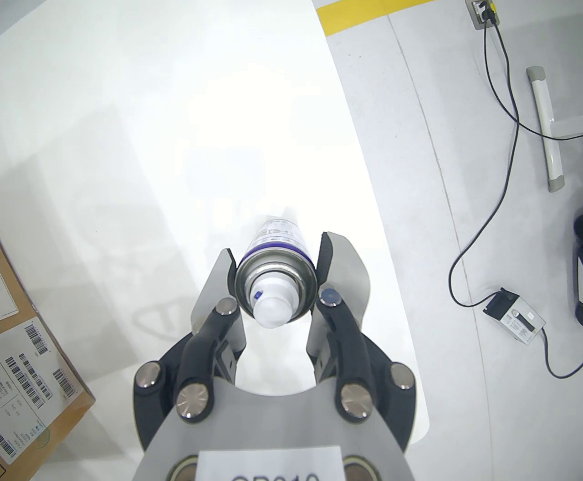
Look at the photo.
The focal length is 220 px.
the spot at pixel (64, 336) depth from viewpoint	227mm
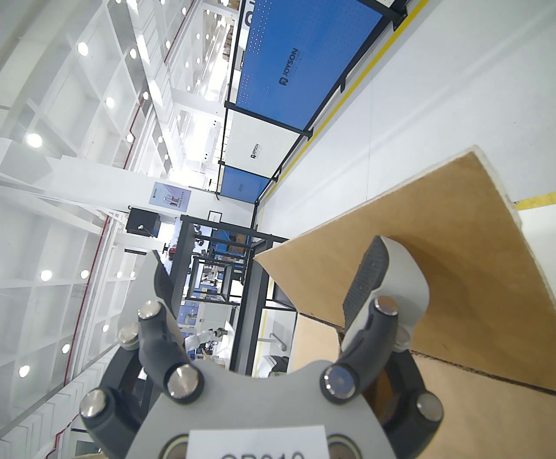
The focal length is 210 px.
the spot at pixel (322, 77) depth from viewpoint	2070mm
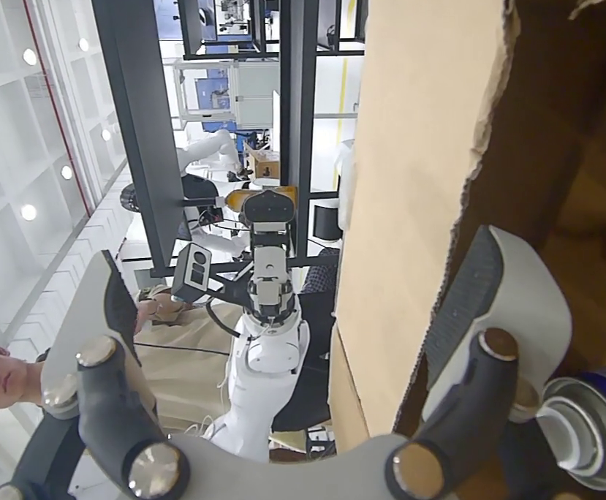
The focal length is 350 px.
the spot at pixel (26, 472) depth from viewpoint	70mm
